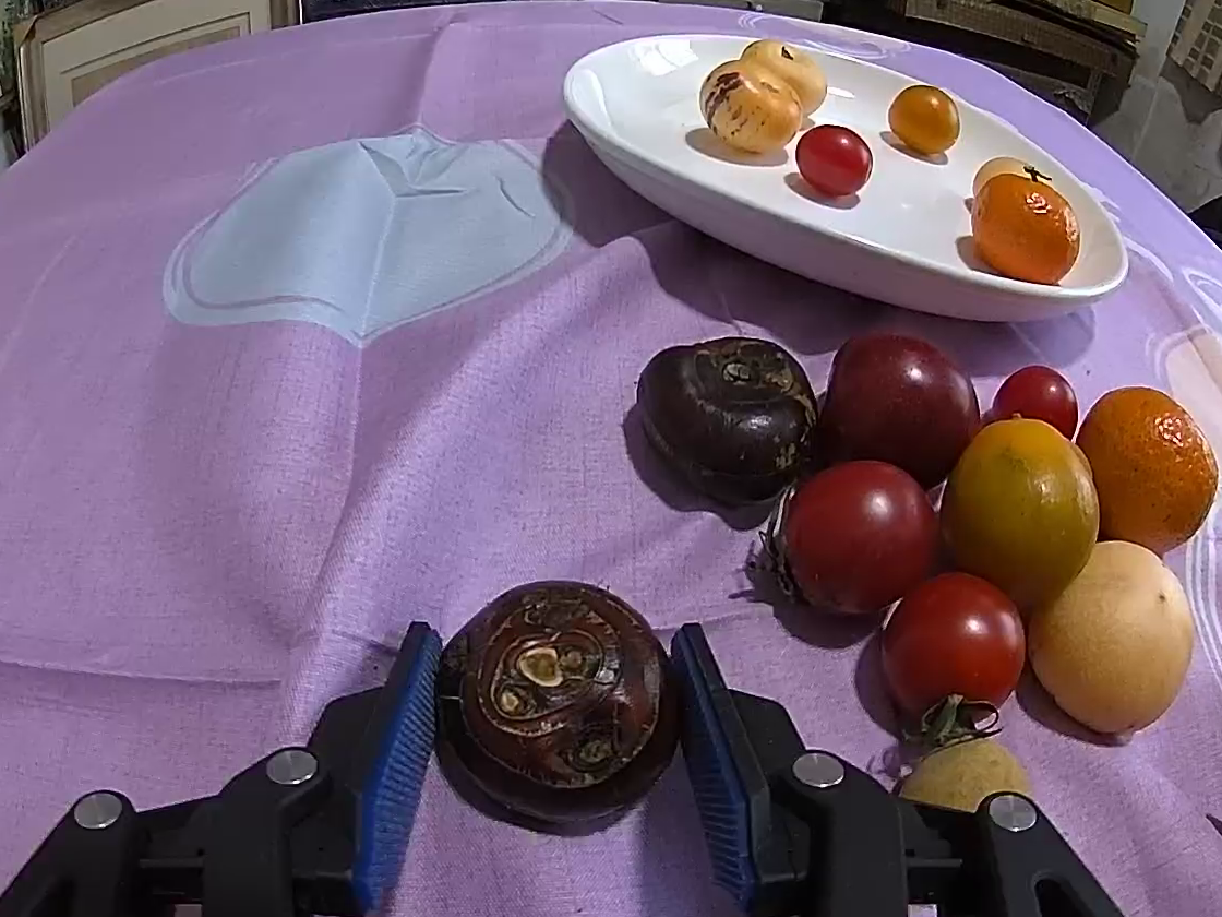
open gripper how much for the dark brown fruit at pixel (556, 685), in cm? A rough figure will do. 4cm.
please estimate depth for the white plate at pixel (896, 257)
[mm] 161mm.
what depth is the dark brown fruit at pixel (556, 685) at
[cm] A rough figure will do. 10cm.
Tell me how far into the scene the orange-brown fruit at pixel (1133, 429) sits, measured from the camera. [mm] 128mm.
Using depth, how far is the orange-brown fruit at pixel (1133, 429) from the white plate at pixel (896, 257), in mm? 83mm.
